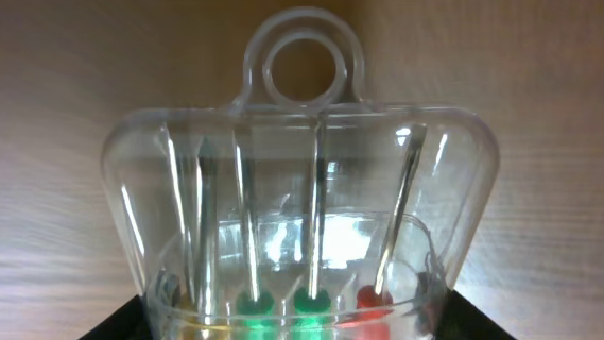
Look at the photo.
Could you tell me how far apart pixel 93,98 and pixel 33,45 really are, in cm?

Close to 2.0 centimeters.

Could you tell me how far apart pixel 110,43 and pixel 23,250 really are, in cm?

Close to 9.0 centimeters.

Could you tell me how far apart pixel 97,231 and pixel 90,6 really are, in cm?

Close to 7.5 centimeters.

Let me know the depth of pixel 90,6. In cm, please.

I'd estimate 8.9 centimeters.

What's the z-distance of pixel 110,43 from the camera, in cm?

Roughly 9.3 centimeters from the viewpoint.

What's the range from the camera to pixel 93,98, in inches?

About 3.9 inches.

